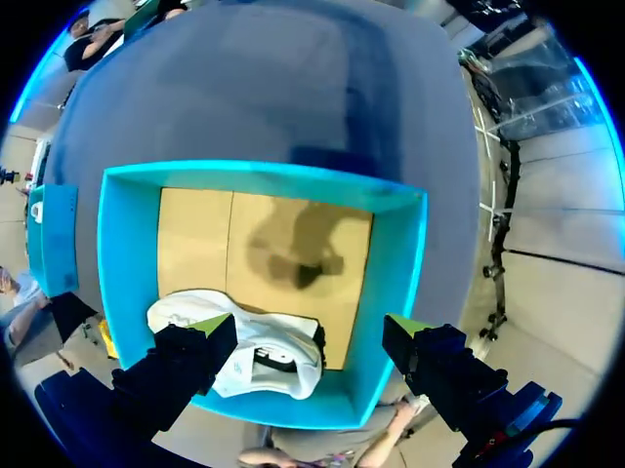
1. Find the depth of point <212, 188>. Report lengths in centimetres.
Approximately 28 centimetres.
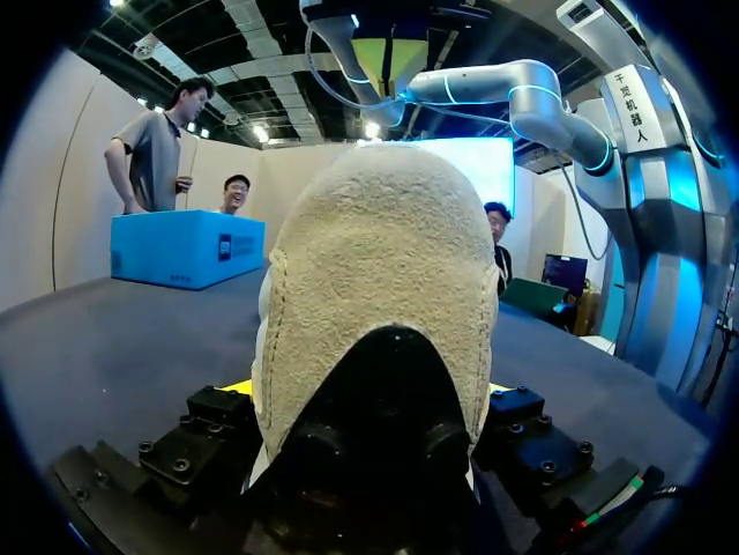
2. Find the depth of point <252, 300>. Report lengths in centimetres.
Approximately 35 centimetres.
